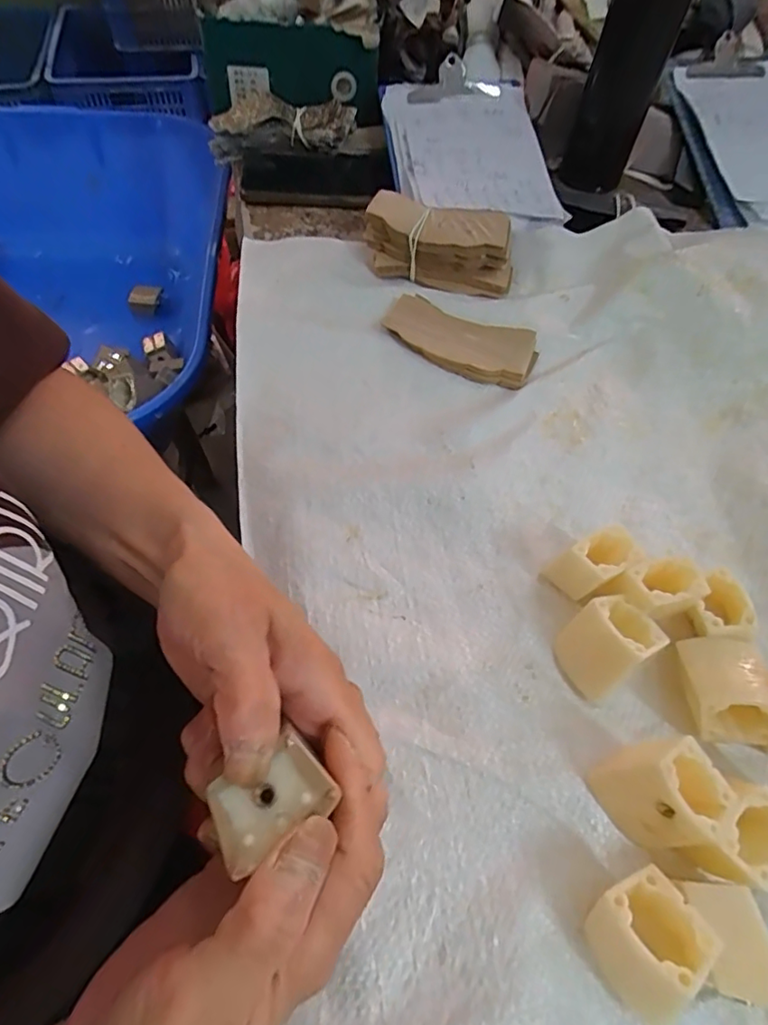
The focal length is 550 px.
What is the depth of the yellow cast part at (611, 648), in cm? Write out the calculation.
Endpoints: (563, 675), (642, 612)
Physical span ≈ 5.1 cm
Apparent span = sqrt((642 - 563)^2 + (675 - 612)^2) = 101 px
Distance = focal length * physical span / apparent span = 550 * 5.1 / 101 = 27.8 cm
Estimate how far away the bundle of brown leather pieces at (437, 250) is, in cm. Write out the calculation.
Endpoints: (363, 233), (510, 260)
Physical span ≈ 12.3 cm
Apparent span = sqrt((510 - 363)^2 + (260 - 233)^2) = 149 px
Distance = focal length * physical span / apparent span = 550 * 12.3 / 149 = 45.4 cm
